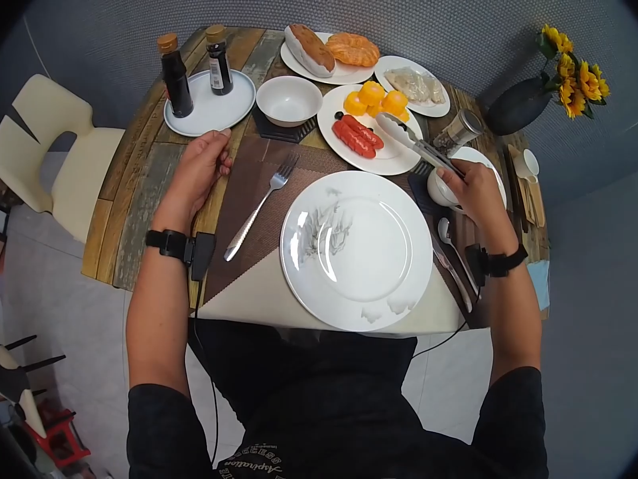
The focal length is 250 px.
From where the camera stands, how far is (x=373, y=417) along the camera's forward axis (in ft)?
0.929

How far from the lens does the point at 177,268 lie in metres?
0.280

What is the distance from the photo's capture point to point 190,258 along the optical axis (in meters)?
0.304

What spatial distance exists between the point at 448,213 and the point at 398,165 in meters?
0.141

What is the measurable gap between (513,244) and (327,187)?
308 mm

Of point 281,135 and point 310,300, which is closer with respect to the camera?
point 310,300

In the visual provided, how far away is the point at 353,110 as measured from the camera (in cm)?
43.1

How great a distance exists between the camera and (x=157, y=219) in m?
0.270

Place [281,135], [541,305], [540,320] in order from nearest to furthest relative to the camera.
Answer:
[540,320] → [281,135] → [541,305]

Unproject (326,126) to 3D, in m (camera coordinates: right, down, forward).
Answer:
(0.012, -0.205, 0.415)

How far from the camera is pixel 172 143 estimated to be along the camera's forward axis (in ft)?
1.208

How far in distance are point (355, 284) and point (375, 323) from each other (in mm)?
71

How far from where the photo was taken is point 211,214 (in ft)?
1.180

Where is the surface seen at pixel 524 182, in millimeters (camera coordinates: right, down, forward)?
(636, -175, 550)

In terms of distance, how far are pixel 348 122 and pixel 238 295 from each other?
0.347 m

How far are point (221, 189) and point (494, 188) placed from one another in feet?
1.393

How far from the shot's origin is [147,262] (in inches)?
10.11

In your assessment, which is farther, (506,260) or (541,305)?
(541,305)

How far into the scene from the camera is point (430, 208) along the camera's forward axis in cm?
43.8

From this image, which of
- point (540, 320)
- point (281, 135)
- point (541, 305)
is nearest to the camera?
point (540, 320)

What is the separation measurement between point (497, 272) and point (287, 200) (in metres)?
0.344

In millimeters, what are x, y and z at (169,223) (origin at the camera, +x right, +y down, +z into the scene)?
(-193, -20, 275)
